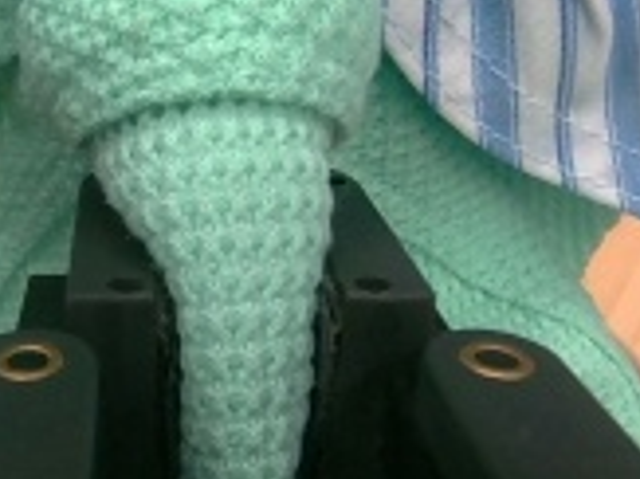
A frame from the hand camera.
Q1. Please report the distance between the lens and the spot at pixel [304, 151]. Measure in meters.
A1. 0.086

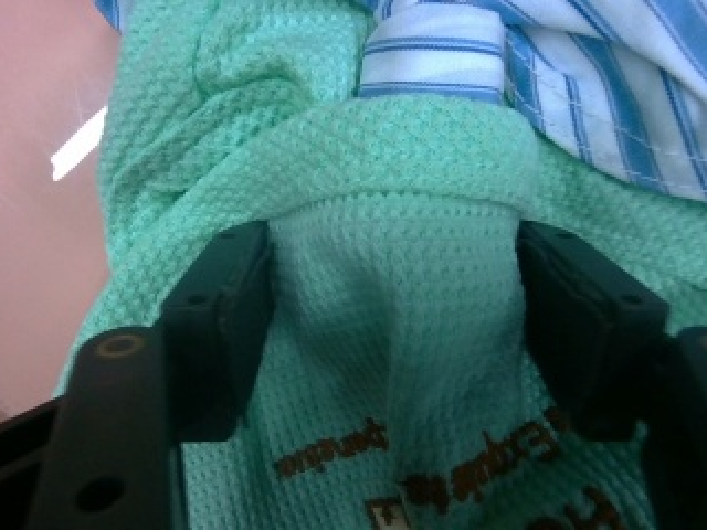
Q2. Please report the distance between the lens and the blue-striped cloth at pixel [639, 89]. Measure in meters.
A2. 0.071

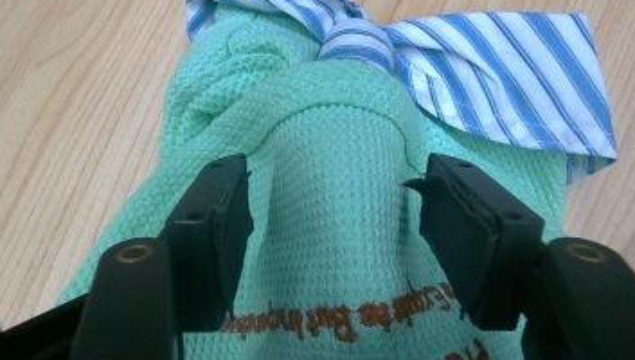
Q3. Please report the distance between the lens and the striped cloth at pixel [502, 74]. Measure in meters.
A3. 0.120

